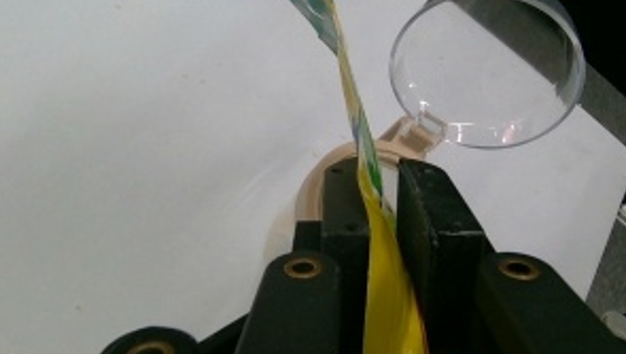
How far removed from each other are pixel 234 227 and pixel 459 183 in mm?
175

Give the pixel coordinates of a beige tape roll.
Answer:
(315,185)

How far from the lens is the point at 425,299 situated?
80 millimetres

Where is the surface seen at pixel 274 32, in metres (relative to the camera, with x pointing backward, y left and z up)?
(-0.352, 0.028, 0.108)

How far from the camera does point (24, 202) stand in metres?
0.262

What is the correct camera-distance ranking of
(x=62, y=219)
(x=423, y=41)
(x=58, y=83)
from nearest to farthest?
1. (x=423, y=41)
2. (x=62, y=219)
3. (x=58, y=83)

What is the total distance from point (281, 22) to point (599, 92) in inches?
55.35

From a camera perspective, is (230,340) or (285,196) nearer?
(230,340)

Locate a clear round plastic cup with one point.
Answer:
(489, 60)

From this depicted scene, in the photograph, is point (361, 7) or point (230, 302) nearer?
point (230, 302)

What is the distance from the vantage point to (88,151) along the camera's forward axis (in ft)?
0.924

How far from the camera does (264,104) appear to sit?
32.7 cm

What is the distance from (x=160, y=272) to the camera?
0.269 m

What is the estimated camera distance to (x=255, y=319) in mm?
63

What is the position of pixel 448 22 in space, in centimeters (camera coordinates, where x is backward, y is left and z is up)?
(-19.3, -5.7, 6.5)

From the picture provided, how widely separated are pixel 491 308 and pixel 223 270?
22.9 cm

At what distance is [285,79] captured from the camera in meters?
0.339

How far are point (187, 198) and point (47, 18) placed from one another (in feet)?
0.487

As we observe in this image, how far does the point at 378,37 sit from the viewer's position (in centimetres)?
38.0
